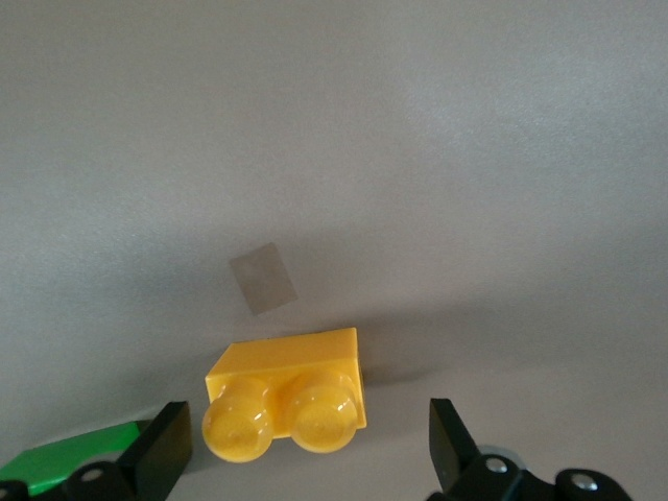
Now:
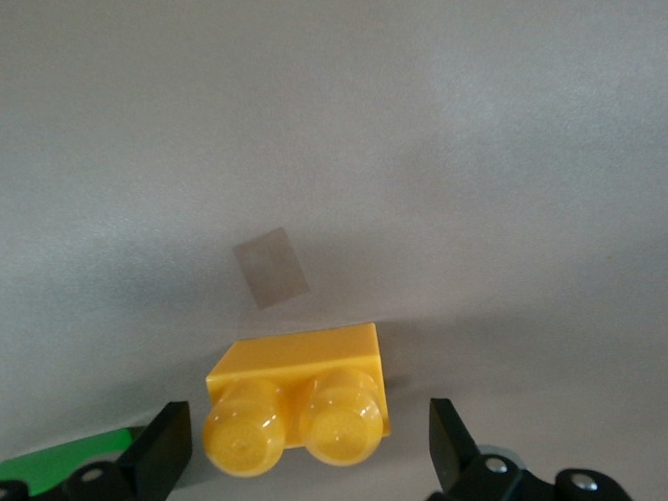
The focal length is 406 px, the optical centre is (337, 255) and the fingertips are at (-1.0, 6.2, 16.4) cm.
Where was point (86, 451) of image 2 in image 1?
[96, 443]
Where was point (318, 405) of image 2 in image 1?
[302, 401]
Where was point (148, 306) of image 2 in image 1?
[153, 312]
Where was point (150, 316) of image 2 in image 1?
[155, 322]
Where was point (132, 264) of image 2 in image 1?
[138, 275]
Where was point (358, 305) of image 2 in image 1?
[343, 308]
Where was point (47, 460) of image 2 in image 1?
[62, 451]
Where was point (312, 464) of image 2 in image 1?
[300, 453]
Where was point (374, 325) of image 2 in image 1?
[355, 329]
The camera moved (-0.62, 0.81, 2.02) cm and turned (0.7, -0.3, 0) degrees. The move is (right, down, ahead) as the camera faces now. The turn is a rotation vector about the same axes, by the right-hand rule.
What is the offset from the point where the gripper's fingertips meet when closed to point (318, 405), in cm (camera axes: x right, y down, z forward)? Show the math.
In image 1: (302, 401)
Lens distortion: small
With the camera's turn undone = (302, 401) rotated by (-0.7, 0.3, 0) degrees = (304, 407)
Parallax in x = 304 - 318 = -14 px
Pixels from centre = 304 - 337 = -33 px
Depth = (focal length * move right - pixels from centre * move ahead) / parallax = (406 * (-0.62) - (-33) * 2.02) / (-14) = (-251.72 - (-66.66)) / (-14) = -185.06 / (-14) = 13.2 cm
Right of the camera = (x - centre x) * depth / focal length = (318 - 337) * 13.2 / 406 = -0.6 cm
Down from the camera = (y - centre y) * depth / focal length = (405 - 255) * 13.2 / 406 = 4.9 cm
Offset = (right, down, depth) - fingertips = (-0.6, 4.9, 13.2) - (-1.0, 6.2, 16.4) = (0.4, -1.3, -3.2) cm
If I closed now, would that point be between the fingertips? maybe
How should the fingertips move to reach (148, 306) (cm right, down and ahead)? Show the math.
In image 1: (153, 312)
Lens distortion: small
With the camera's turn undone = (153, 312) rotated by (-0.7, 0.3, 0) degrees = (155, 317)
Parallax in y = 317 - 306 = 11 px
Pixels from centre = 317 - 255 = 62 px
Depth = (focal length * move down - pixels from centre * move ahead) / parallax = (406 * 0.81 - 62 * 2.02) / 11 = (328.86 - 125.24) / 11 = 203.62 / 11 = 18.5 cm
Right of the camera = (x - centre x) * depth / focal length = (148 - 337) * 18.5 / 406 = -8.6 cm
Down from the camera = (y - centre y) * depth / focal length = (306 - 255) * 18.5 / 406 = 2.3 cm
Offset = (right, down, depth) - fingertips = (-8.6, 2.3, 18.5) - (-1.0, 6.2, 16.4) = (-7.6, -3.9, 2.1) cm
If I closed now, would that point be between the fingertips? no
